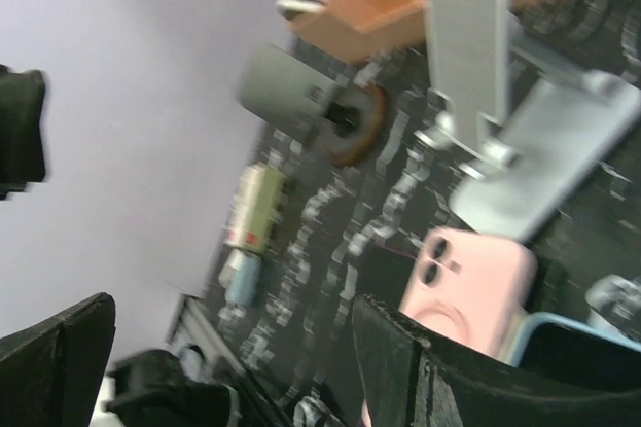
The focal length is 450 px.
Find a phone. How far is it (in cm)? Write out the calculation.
Pixel: (473, 273)
Opposite edges: (416, 264), (522, 307)
Apparent size = √((522 - 416)² + (307 - 264)²) = 114 px
Actual size ≈ 7.3 cm
Depth = focal length × actual size / apparent size = 450 × 7.3 / 114 = 28.8 cm
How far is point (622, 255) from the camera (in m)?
0.23
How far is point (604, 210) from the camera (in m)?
0.24
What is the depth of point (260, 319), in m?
0.55
